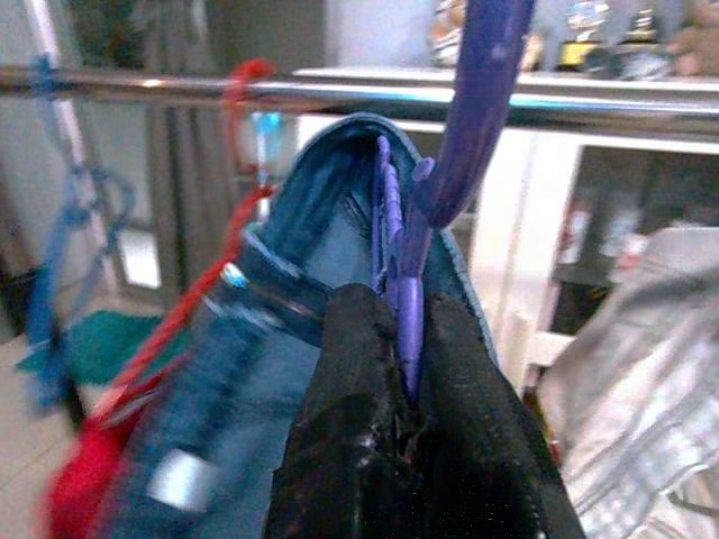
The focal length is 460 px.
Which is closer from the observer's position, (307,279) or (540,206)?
(307,279)

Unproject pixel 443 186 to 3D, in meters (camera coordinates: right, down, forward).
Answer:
(0.011, -0.010, 0.061)

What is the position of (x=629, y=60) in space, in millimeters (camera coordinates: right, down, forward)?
(333, -254, 556)

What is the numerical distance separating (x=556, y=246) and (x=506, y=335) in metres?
0.184

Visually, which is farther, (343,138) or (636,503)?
(636,503)

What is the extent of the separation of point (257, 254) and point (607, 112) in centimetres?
16.8

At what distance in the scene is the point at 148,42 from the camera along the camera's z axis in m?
1.054

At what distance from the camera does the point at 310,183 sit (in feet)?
0.674

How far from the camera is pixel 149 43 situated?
1.054m

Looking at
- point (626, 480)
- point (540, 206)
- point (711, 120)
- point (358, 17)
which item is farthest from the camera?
point (358, 17)

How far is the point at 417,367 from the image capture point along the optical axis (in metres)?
0.074

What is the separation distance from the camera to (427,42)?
3.046ft

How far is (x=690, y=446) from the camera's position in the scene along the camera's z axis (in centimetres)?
25.4

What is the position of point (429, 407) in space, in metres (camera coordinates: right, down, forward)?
(0.010, 0.021, 0.067)

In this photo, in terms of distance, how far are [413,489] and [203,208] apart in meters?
1.177

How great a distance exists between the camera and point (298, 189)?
207 millimetres

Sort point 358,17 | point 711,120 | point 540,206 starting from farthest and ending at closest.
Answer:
1. point 358,17
2. point 540,206
3. point 711,120

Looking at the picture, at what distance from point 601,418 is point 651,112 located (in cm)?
20.0

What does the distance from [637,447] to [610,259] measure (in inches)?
19.71

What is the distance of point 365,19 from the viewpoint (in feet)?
3.156

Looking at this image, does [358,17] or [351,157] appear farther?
[358,17]

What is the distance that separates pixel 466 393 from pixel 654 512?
0.325 metres

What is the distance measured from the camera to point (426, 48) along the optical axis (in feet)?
3.065
